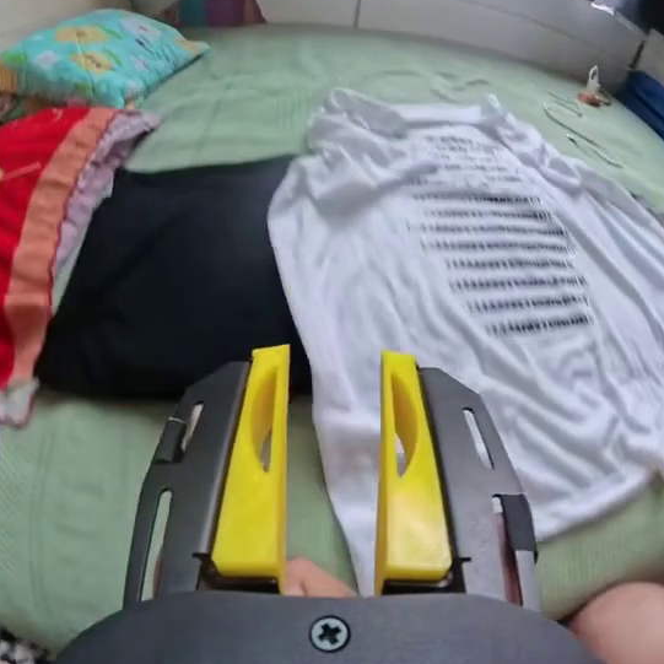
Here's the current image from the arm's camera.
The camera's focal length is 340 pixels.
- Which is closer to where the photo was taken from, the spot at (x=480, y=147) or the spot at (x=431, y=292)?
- The spot at (x=431, y=292).
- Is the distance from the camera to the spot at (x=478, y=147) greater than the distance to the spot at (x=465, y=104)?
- No.
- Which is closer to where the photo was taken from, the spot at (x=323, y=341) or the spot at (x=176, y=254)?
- The spot at (x=323, y=341).
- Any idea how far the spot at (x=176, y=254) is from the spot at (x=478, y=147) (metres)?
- 0.454 m.
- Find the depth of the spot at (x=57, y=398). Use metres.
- 0.234 m.
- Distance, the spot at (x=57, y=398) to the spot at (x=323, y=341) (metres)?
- 0.233 m.
